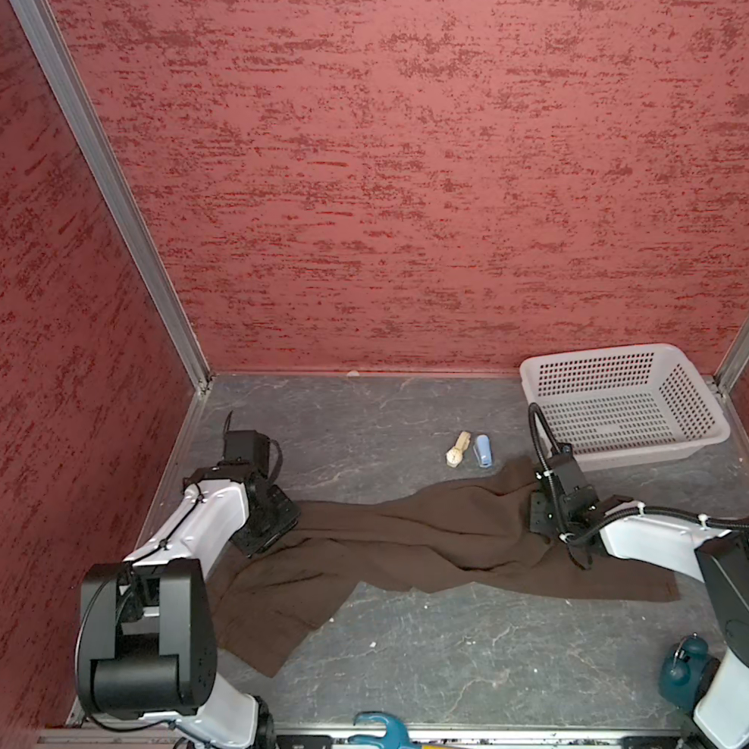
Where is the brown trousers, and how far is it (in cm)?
(474, 529), 96.4 cm
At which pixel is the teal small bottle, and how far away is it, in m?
(680, 676), 0.761 m
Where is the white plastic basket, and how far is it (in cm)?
(617, 407), 117.9 cm
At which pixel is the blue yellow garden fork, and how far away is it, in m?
(395, 738), 0.770 m
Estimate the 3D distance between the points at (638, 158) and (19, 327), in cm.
94.9
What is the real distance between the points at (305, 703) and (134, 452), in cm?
56.1
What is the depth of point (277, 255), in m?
1.036
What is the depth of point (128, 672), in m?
0.453
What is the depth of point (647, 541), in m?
0.633
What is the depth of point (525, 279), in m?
1.070
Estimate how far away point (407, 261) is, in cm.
103.9
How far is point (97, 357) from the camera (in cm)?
90.0
